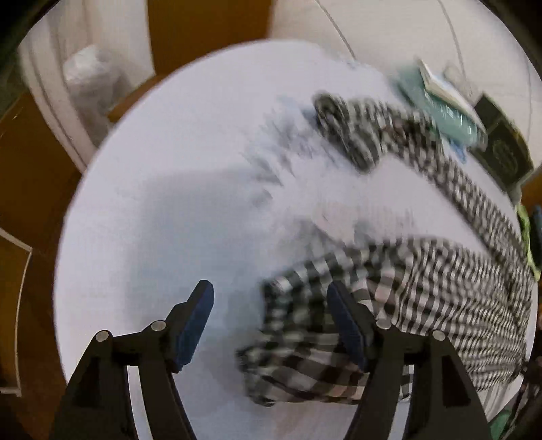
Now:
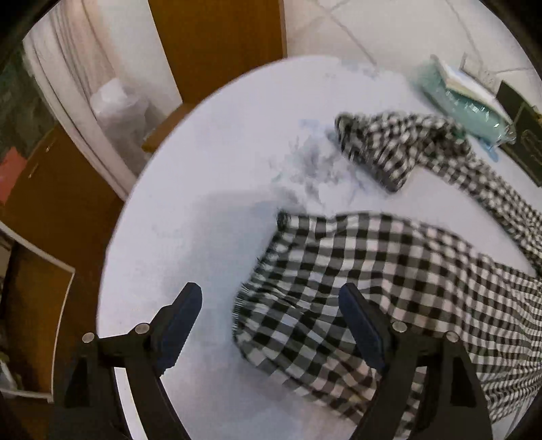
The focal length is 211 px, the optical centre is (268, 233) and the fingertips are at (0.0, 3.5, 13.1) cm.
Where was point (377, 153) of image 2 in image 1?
[354, 135]
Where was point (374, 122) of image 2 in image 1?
[353, 107]
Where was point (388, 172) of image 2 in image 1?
[362, 154]
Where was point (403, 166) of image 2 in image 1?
[377, 150]
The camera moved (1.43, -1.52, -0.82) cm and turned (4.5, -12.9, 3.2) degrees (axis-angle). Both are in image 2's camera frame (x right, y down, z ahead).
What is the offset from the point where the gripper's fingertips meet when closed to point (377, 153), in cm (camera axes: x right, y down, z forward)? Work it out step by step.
Match in image 1: (354, 135)
Lens distortion: too large to triangulate
Estimated depth: about 18.4 cm
Right of the camera: about 11.2 cm
Down from the camera: about -8.2 cm
From the fingertips = (right, down, depth) - fingertips = (11.2, -8.2, 18.4) - (0.0, 3.5, 13.1) = (11.2, -11.7, 5.3) cm
Between the fingers? no
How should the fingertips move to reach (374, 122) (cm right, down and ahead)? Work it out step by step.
Match in image 1: (353, 107)
Lens distortion: too large to triangulate
Estimated depth: about 19.5 cm
Right of the camera: about 12.3 cm
Down from the camera: about -12.8 cm
From the fingertips = (right, down, depth) - fingertips = (12.3, -12.8, 19.5) - (0.0, 3.5, 13.1) = (12.3, -16.3, 6.4) cm
Between the fingers? no
